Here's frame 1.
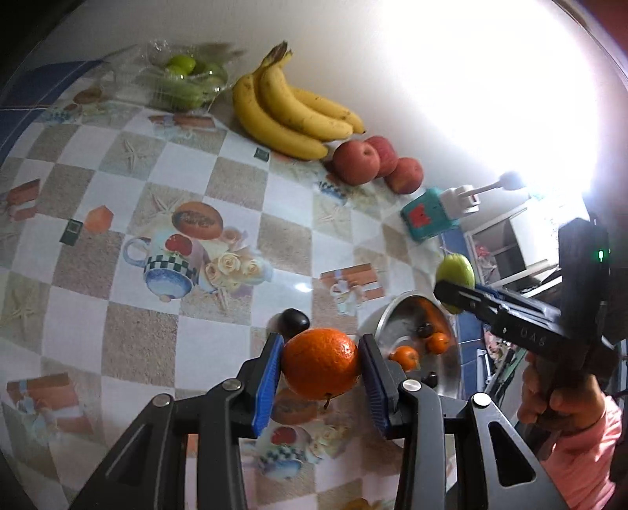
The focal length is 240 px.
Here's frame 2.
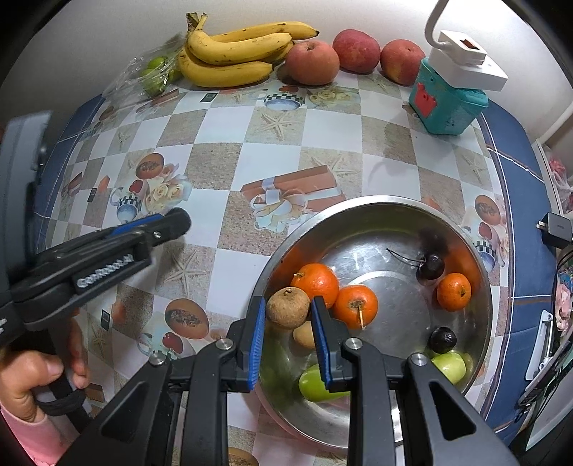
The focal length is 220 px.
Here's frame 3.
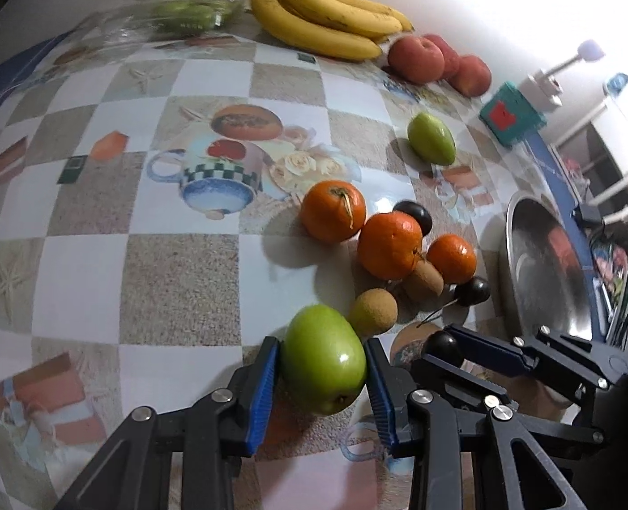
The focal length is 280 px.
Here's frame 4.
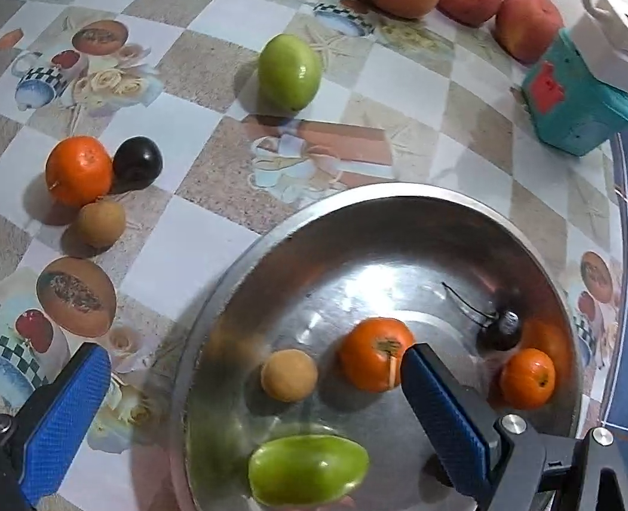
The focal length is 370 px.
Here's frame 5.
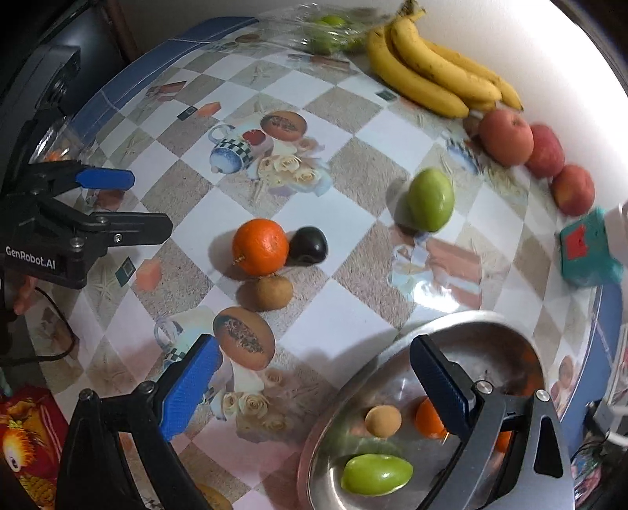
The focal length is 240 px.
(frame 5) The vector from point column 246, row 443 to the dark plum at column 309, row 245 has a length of 16.4 centimeters.
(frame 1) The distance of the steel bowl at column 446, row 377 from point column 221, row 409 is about 41.0 centimeters.
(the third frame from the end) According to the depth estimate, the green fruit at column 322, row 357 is 9.7 centimeters from the camera.
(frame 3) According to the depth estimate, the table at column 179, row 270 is 13.5 centimeters from the camera.
